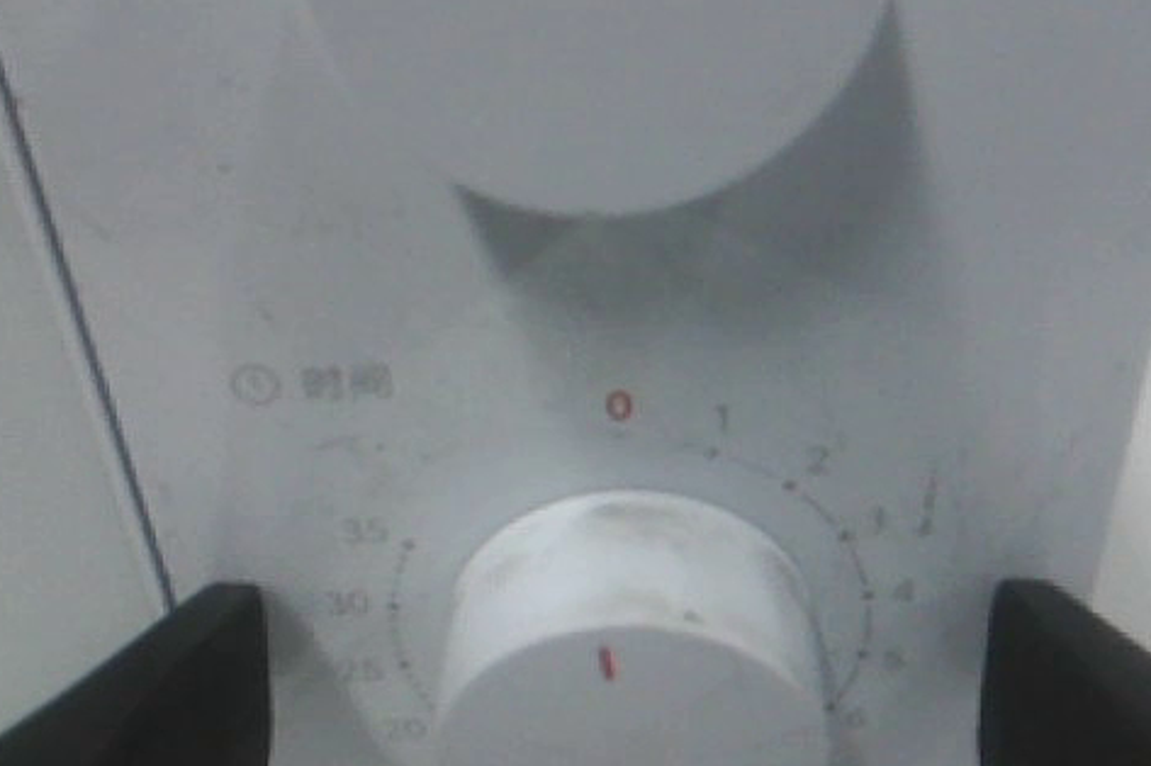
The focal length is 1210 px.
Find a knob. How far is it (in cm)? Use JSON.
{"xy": [633, 738], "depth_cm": 10.8}
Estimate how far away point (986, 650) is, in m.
0.12
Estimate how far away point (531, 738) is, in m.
0.11
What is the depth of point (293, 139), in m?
0.10
